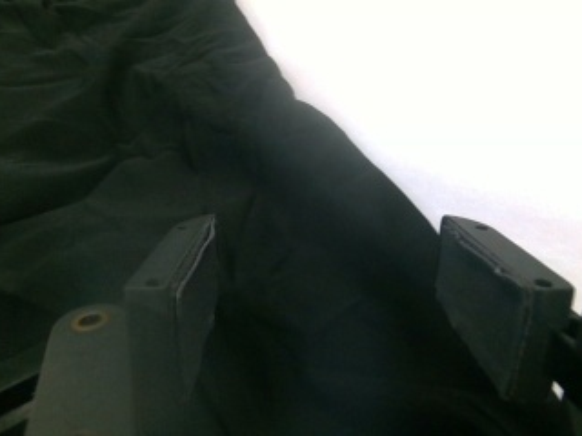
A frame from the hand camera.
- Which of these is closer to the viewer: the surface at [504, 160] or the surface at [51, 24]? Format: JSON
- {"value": "surface at [504, 160]"}
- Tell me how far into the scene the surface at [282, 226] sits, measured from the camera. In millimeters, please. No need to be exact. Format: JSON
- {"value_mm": 174}
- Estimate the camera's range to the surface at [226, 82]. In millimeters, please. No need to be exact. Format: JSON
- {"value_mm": 220}
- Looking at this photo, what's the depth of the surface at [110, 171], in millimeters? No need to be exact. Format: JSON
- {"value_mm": 200}
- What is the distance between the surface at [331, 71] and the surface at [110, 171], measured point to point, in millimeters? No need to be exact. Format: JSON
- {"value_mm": 130}
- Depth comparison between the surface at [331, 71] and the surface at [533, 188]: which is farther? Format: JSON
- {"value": "surface at [331, 71]"}
